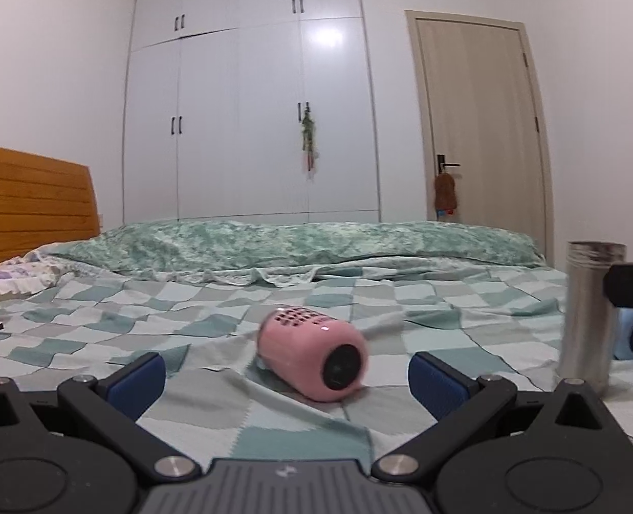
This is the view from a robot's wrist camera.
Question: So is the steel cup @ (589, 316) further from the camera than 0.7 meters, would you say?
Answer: No.

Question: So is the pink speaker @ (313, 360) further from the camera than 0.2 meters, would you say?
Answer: Yes.

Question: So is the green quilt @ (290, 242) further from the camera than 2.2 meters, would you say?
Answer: No.

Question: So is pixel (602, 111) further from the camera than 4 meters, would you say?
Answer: No.

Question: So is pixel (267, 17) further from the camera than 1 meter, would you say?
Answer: Yes.

